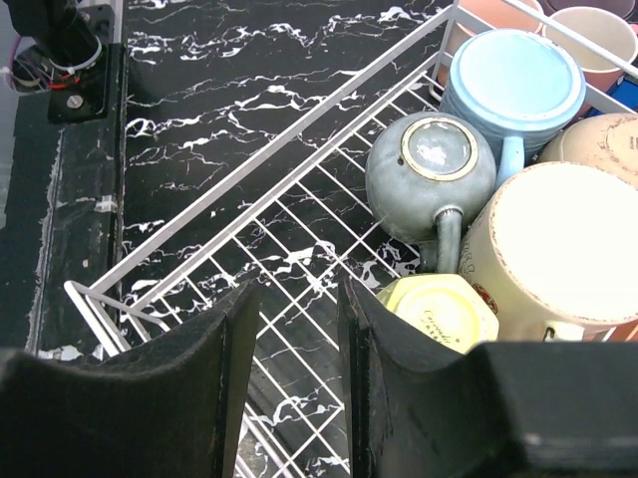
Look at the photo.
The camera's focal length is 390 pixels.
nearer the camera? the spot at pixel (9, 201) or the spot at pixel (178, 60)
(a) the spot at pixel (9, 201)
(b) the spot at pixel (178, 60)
a
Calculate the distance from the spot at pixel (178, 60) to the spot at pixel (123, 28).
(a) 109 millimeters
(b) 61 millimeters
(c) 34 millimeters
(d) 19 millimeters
a
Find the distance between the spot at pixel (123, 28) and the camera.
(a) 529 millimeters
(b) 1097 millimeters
a
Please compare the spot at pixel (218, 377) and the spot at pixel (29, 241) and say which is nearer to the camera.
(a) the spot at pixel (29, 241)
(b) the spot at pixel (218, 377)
b
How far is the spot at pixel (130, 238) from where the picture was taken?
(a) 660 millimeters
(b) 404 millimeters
b
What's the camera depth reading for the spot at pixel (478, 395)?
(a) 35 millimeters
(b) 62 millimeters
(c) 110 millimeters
a
